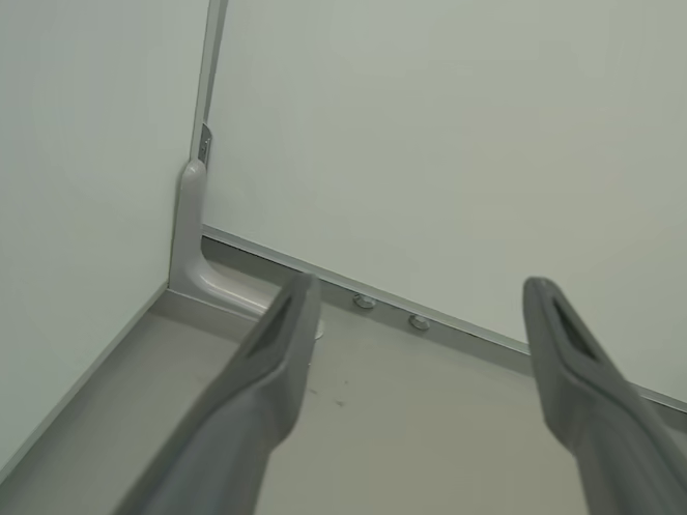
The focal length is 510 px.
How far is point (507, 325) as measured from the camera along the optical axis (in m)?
0.77

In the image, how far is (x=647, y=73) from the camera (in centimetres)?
53.2

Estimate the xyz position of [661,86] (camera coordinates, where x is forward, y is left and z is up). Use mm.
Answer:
(535, -363, 197)

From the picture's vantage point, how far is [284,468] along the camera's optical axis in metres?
0.60

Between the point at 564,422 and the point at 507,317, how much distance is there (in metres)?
0.72

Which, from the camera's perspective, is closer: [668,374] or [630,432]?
[630,432]

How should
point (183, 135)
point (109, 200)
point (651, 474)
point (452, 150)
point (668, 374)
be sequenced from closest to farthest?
point (651, 474), point (109, 200), point (183, 135), point (452, 150), point (668, 374)

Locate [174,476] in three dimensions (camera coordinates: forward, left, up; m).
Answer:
(0.067, 0.021, -0.028)

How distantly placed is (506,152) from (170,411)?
0.52m

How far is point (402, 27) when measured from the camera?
0.57 meters

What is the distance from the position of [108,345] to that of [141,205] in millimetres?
163

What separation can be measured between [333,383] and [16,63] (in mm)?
535

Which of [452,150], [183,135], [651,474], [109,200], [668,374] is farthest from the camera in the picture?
[668,374]

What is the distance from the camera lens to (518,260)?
69.9 cm

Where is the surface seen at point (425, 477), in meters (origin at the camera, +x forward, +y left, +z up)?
(0.636, -0.106, -0.283)

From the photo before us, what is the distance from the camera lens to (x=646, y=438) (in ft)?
0.21

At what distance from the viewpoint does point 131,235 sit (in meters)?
0.52

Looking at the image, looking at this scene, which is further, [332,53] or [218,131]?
[218,131]

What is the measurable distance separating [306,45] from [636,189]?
448mm

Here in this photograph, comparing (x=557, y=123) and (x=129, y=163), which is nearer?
(x=129, y=163)

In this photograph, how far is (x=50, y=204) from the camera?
381 mm

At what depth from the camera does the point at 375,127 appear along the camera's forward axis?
2.096 feet

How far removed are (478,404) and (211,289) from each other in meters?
0.43
